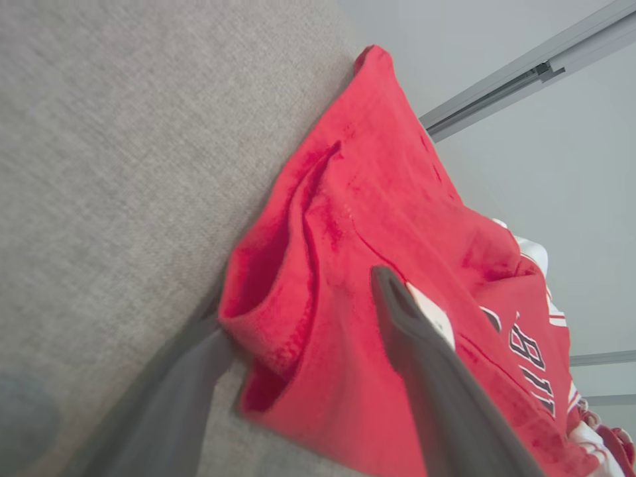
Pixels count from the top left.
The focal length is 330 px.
### Let me know the depth of the point at x=368, y=108. Report lengths in inches. Round it.
about 6 inches

### is the point at x=289, y=250 nearer to camera compared to the lettering at x=529, y=354
yes

### What depth does the camera see the point at x=65, y=134 at, in inches? Round it.
about 3 inches

### Find the depth of the point at x=180, y=29. Report lengths in inches. Round it.
about 4 inches

